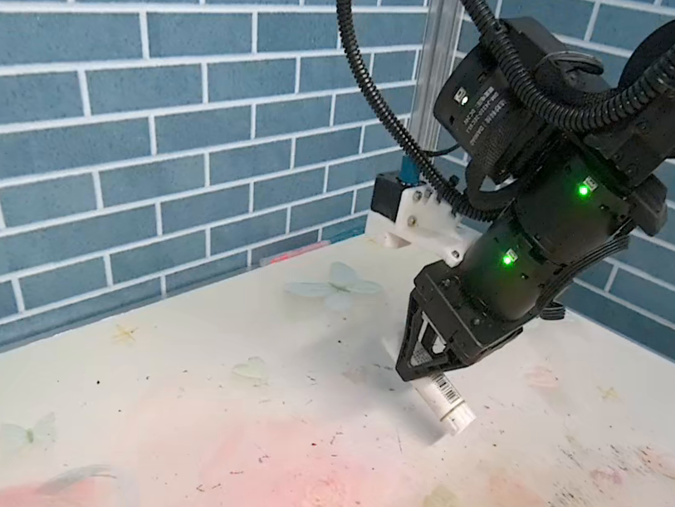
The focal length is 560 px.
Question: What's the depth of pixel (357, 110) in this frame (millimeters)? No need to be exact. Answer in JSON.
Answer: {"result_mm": 786}

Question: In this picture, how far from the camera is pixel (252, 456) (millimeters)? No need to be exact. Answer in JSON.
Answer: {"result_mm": 432}

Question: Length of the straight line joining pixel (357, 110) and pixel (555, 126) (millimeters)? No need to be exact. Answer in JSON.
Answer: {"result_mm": 466}

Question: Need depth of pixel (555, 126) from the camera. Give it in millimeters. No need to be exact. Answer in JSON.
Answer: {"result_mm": 343}

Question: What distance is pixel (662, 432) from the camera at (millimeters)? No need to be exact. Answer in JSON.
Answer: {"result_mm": 516}

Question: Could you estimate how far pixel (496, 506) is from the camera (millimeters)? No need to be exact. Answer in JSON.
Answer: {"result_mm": 414}

